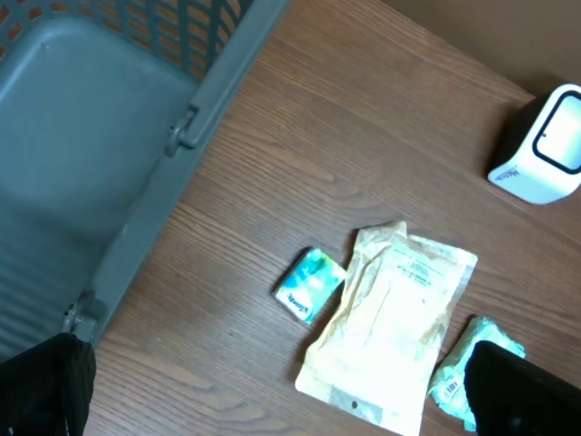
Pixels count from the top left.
to line up with the gripper, the beige pouch should go in the frame to the left.
In image terms, to be aligned with the gripper, the small teal packet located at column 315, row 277 must travel to the left.
The vertical direction in the picture that takes the beige pouch to the small teal packet is up.
